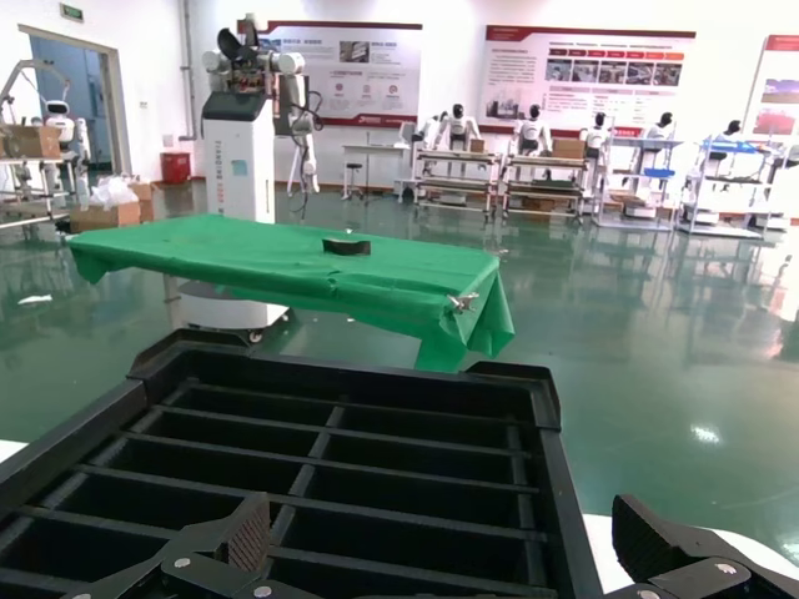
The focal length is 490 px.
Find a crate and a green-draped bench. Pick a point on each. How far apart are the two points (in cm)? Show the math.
Crate: pixel (338, 438), depth ~ 36.1 cm
Green-draped bench: pixel (300, 268), depth ~ 120.4 cm
Difference across the image ~ 27.4 cm
Depth difference = 120.4 - 36.1 = 84.3 cm
Straight-line distance = sqrt(difference across the image**2 + depth difference**2) = sqrt(27.4**2 + 84.3**2) = 88.6 cm
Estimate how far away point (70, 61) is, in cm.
582.5
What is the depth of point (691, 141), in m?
6.04
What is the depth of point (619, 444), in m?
1.88
